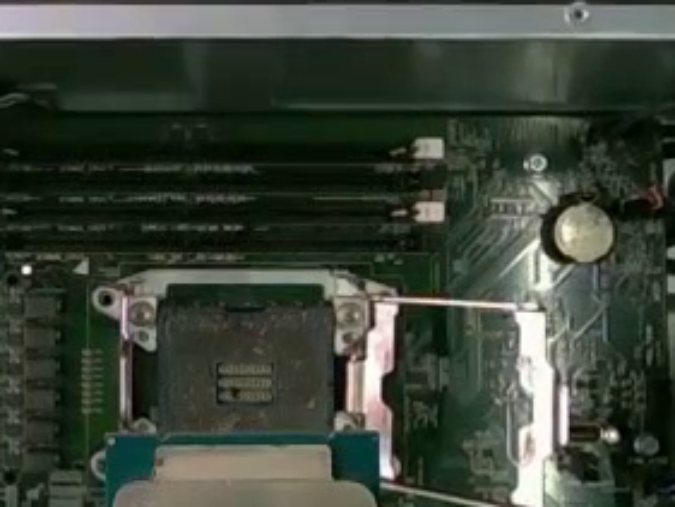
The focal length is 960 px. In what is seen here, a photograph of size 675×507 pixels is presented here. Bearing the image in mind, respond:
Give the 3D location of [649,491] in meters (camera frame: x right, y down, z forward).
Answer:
(0.101, 0.078, 0.338)

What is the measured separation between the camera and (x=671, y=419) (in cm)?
34.2

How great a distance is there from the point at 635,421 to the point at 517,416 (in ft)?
0.129

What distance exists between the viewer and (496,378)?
0.335 m

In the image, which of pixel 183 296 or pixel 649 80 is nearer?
pixel 649 80

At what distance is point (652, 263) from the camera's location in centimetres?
34.3

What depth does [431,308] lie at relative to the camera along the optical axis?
1.090ft

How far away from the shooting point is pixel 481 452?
334mm

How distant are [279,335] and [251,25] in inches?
6.39

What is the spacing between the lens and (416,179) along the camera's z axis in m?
0.319

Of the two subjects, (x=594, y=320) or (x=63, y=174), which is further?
(x=594, y=320)

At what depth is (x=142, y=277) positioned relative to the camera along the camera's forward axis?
318mm

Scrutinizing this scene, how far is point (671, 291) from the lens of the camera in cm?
35.9

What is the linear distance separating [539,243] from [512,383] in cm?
4.8

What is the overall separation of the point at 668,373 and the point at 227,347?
0.149m

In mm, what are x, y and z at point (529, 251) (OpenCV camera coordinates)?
(64, -1, 337)

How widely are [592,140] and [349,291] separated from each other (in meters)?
0.099

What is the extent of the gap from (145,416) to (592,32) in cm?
19.7

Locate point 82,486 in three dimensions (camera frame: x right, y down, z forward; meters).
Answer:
(-0.085, 0.078, 0.316)

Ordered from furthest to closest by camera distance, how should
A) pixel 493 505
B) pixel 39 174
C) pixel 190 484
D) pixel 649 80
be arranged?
pixel 493 505, pixel 39 174, pixel 649 80, pixel 190 484

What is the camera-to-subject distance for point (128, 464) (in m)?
0.155

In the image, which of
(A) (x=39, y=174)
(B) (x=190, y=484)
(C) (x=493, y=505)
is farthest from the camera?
(C) (x=493, y=505)

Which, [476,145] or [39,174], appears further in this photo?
[476,145]
